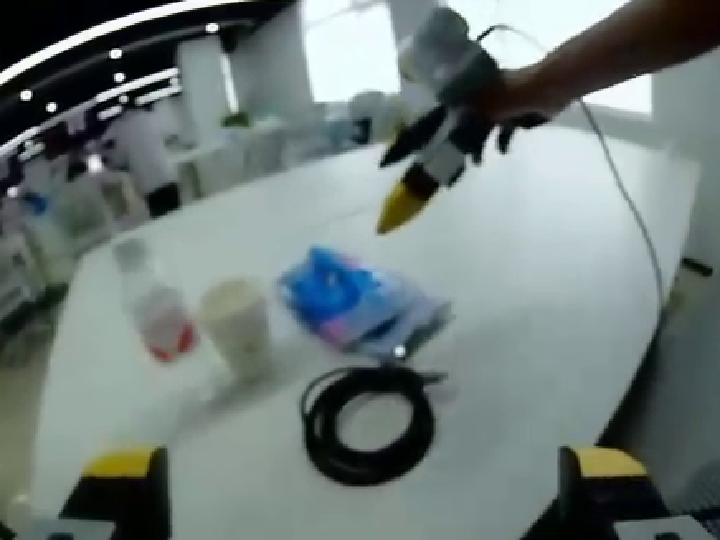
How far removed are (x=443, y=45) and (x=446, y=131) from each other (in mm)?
74

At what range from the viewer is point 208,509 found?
0.20 metres

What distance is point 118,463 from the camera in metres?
0.07

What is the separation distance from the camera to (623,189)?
70.3cm

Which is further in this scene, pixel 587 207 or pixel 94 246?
pixel 94 246

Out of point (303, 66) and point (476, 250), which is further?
point (303, 66)

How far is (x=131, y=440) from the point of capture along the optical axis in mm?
266

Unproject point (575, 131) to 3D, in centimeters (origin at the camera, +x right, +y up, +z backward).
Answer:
(122.3, 82.9, -162.9)

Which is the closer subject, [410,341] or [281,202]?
[410,341]

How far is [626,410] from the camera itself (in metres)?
0.22

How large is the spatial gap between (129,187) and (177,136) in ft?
11.23

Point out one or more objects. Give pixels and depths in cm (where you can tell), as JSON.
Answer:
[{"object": "white round table", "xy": [544, 281], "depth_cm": 40.8}, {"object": "thin cord", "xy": [628, 198]}, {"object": "red label", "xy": [185, 341], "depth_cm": 27.7}, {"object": "coiled black cable", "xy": [367, 425]}, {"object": "paper cup", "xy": [236, 326], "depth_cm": 29.7}, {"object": "blue tissue pack", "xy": [359, 301], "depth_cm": 35.3}]

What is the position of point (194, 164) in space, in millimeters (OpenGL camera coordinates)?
(-1493, 990, -2842)

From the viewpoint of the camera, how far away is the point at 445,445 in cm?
23.8

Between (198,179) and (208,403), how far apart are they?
10.125 feet

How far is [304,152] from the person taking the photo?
2.65m

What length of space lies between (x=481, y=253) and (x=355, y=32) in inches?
155.59

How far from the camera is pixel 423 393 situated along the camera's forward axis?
0.27 meters
